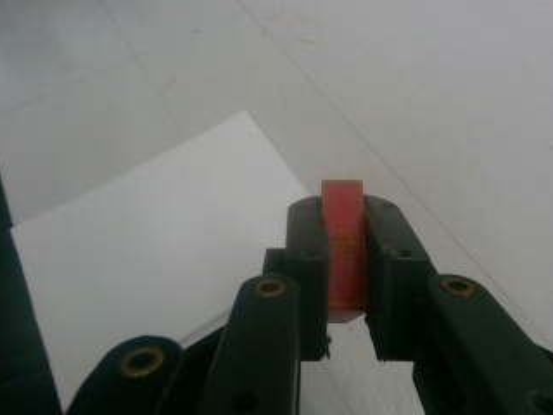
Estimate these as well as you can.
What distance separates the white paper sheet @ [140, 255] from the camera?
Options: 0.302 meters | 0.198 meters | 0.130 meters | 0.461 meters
0.198 meters
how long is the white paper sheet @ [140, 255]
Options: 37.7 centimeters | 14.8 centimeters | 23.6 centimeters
14.8 centimeters
